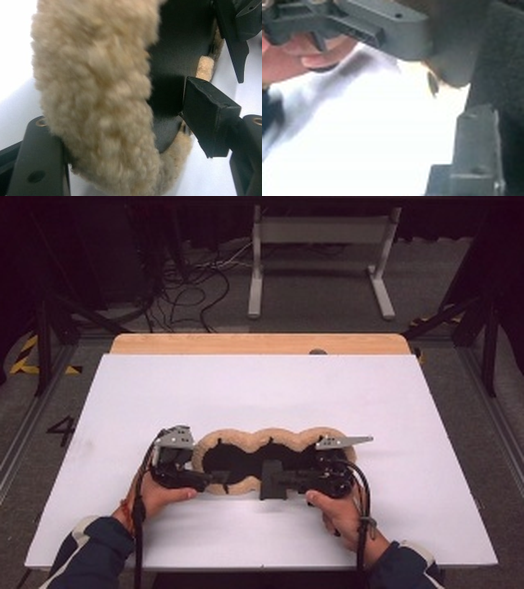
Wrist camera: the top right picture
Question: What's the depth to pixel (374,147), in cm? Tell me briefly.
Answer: Estimated at 23.3 cm.

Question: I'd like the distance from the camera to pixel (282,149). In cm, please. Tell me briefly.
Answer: Maybe 30.5 cm.

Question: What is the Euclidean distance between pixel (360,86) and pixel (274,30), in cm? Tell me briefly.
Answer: Roughly 8.9 cm.

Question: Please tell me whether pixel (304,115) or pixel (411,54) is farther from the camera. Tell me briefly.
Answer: I think pixel (304,115).

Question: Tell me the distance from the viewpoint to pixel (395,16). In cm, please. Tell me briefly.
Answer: Roughly 17.7 cm.

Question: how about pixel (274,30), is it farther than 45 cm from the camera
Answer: No.

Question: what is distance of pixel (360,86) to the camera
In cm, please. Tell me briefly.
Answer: Roughly 28.2 cm.

